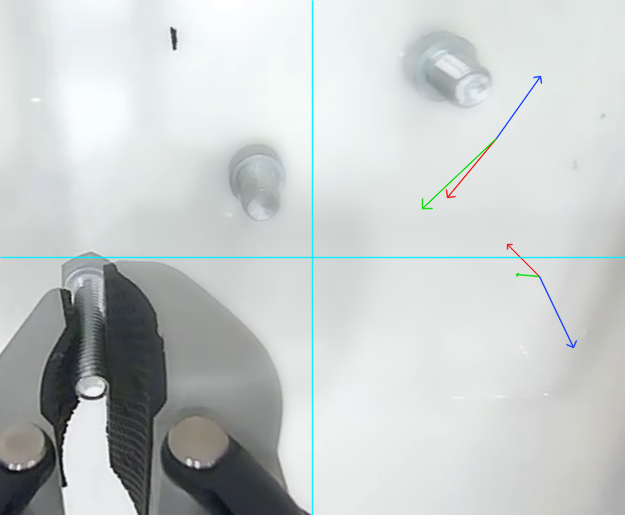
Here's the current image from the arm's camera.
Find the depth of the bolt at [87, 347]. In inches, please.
5
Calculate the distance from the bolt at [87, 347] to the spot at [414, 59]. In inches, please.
4
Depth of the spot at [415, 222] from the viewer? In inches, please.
6
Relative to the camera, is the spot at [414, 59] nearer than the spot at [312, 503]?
Yes
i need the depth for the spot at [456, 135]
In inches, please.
6
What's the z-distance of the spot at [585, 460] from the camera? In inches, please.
8
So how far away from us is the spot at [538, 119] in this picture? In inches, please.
6
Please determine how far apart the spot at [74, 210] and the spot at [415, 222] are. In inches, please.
3
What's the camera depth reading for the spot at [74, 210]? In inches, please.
5
